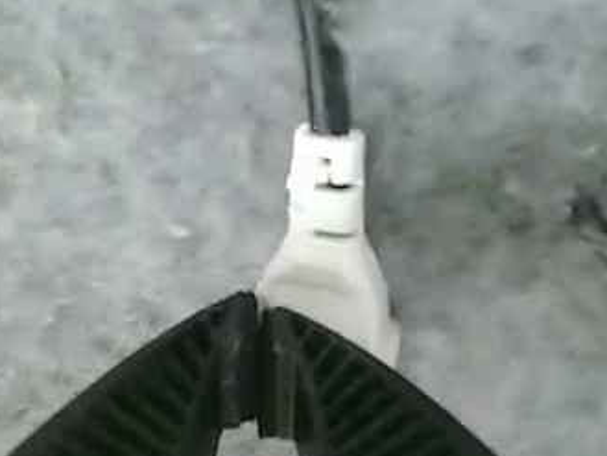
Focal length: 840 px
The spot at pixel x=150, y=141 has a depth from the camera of 11.8cm.
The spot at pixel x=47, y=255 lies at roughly 13.4cm from the camera.
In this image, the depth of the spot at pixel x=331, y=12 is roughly 10.4cm.
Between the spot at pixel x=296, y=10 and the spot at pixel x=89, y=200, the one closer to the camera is the spot at pixel x=296, y=10.
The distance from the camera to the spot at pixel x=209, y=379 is 11.2cm.
